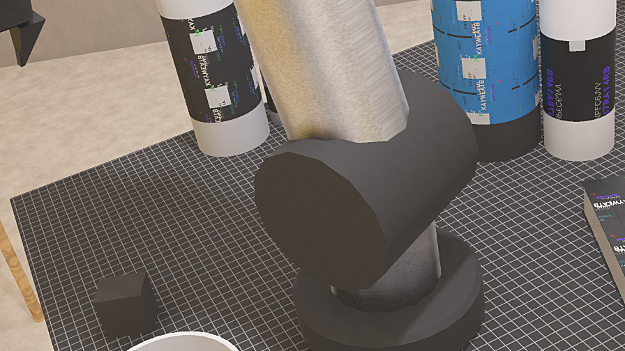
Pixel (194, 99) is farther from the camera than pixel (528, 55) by 10.9 cm.
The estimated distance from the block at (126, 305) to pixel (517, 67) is 37.2 cm.
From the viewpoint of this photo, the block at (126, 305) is 64.0 cm away.
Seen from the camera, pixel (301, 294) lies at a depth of 60.8 cm.
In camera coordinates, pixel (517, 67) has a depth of 71.8 cm.
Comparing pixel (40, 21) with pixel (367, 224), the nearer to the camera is pixel (367, 224).
